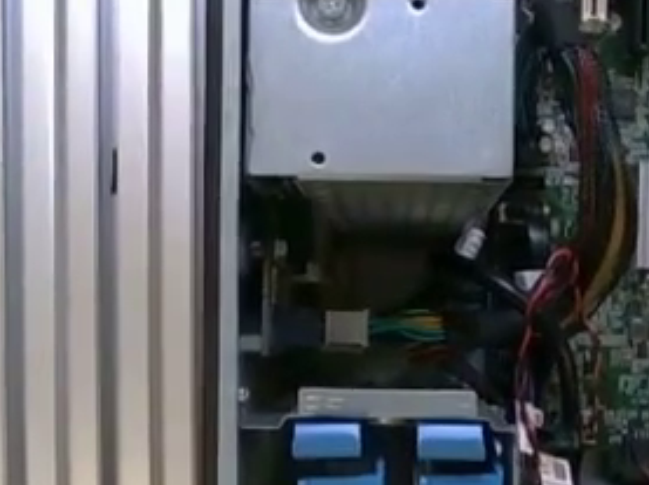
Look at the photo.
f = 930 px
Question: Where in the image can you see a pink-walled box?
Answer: Not in the image.

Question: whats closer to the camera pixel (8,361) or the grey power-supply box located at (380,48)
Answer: The grey power-supply box located at (380,48).

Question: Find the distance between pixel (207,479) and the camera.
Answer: 0.372m.

